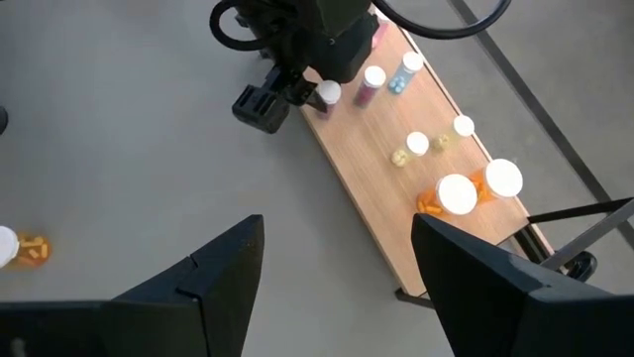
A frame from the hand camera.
Not the length, the width: how wide is the bottle at pixel (450, 198) (inches)? Format: JSON
=> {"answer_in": 1.6}
Not the length, the width: how wide is the white cap at pixel (502, 175) (inches)? Format: JSON
=> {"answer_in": 1.7}
Please compute the straight-line distance between the bottle at pixel (450, 198) and the white cap at pixel (502, 175). (in inches) Format: JSON
=> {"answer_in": 2.9}
I want to know how far the white cap at pixel (502, 175) is from the camera. (in inches) Format: JSON
=> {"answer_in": 14.3}
distance from camera to the bottle at pixel (450, 198) (inches)? Format: JSON
=> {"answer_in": 13.7}
